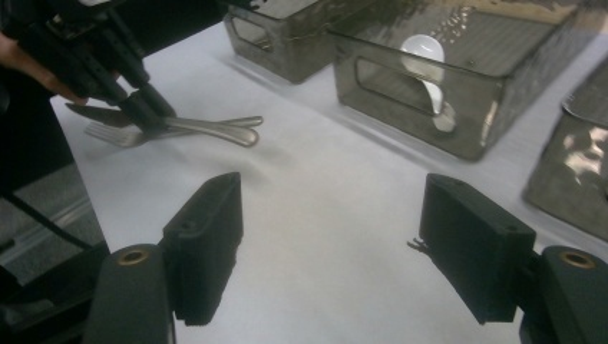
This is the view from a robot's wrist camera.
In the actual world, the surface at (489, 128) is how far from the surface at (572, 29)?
Just about 11.6 centimetres.

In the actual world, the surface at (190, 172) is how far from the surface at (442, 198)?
Just about 25.3 centimetres.

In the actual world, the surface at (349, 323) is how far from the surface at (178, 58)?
Just about 44.7 centimetres.

